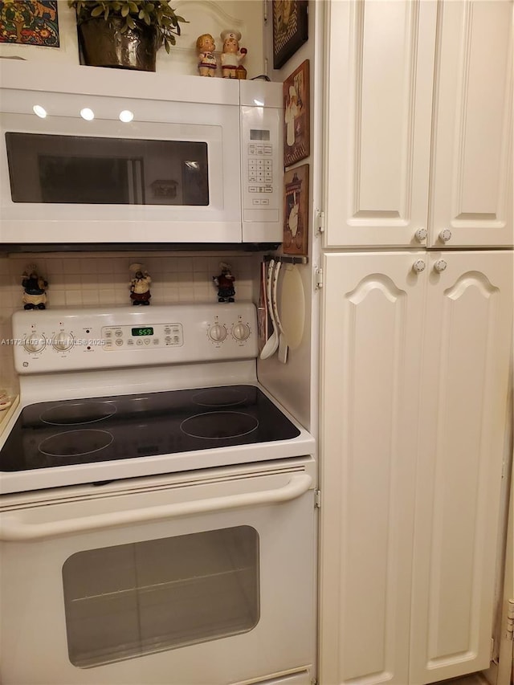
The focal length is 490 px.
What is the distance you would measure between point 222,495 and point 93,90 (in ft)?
3.31

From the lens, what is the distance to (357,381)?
3.95 feet

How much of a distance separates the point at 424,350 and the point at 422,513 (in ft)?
1.45

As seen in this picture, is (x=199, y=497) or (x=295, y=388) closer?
(x=199, y=497)

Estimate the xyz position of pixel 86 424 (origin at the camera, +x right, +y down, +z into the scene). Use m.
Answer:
(-0.47, 0.22, 1.34)

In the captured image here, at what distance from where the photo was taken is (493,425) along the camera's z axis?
1329mm

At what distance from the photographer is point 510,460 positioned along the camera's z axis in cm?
136

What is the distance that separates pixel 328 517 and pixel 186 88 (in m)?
1.13

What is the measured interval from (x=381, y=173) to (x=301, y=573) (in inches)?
39.3

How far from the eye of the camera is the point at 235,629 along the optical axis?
4.05ft

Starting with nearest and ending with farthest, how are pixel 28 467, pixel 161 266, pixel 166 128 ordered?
1. pixel 28 467
2. pixel 166 128
3. pixel 161 266

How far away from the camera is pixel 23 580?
3.45ft

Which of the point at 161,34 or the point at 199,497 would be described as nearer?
the point at 199,497

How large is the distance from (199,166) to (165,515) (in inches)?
34.2

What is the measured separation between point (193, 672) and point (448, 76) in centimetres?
155

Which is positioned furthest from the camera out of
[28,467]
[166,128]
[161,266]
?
[161,266]

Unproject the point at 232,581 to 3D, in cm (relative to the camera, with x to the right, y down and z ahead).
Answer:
(-6, 60, 124)

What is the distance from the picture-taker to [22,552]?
3.42ft

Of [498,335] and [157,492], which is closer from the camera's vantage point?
[157,492]

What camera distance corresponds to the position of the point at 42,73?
1.14m

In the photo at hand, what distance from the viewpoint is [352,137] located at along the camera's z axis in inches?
43.7

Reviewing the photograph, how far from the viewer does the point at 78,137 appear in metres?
1.20

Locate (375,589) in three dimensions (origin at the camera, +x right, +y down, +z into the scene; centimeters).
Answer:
(31, 66, 130)
